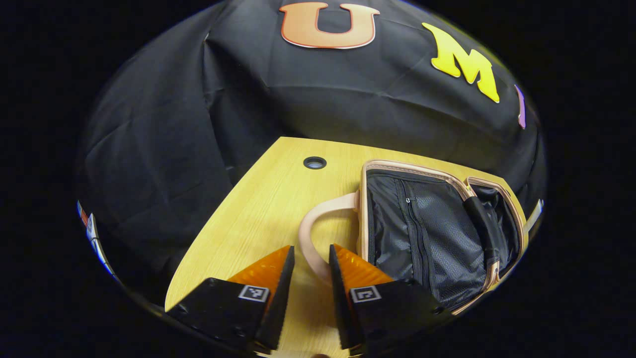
**I'm trying to tell which is farther from the camera, point x=271, y=284 or the wooden table at x=258, y=199.**
The wooden table at x=258, y=199

**Tell me the distance between the camera and the pink suitcase at x=437, y=238. Roughly is fine.**
15 cm

**Work out how far point x=230, y=258 is from the camera's viewpoint. Roughly is fine.**
14 cm

**Tell me the distance between the pink suitcase at x=437, y=238 and the wooden table at x=258, y=199. Roughly is fine.**
26 cm

**Does point x=430, y=126 appear deeper in the image than point x=412, y=170?**
Yes

**depth of point x=333, y=186
Roughly is fine.**
26 cm

